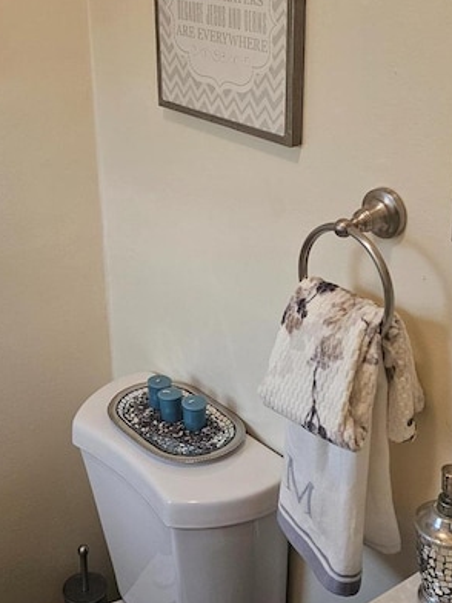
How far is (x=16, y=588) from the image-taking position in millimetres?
1958

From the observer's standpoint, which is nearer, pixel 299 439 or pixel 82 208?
pixel 299 439

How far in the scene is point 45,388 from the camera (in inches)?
72.6

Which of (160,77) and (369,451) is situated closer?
(369,451)

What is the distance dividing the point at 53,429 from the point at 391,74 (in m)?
1.11

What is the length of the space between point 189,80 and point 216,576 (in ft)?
2.55

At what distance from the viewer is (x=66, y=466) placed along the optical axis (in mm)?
1932

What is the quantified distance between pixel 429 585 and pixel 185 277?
671 mm

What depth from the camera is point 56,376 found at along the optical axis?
1853 millimetres

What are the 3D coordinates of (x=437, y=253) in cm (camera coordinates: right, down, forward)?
(25, -6, 111)

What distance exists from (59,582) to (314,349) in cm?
113

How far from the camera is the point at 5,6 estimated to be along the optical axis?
152 cm

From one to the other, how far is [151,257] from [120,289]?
16 cm

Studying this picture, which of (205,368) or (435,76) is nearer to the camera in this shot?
(435,76)

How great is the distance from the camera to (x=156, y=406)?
5.19 feet

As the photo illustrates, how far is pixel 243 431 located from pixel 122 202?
0.49 meters

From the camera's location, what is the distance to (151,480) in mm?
1447

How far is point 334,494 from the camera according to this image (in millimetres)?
1195

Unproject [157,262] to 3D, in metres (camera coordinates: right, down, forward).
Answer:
(-0.13, -0.07, 1.66)

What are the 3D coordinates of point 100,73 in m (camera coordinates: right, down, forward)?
(-0.23, -0.42, 1.65)

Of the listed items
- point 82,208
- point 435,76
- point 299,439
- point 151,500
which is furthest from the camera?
point 82,208

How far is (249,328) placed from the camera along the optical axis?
148cm

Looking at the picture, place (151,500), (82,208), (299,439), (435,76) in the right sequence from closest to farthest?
(435,76), (299,439), (151,500), (82,208)
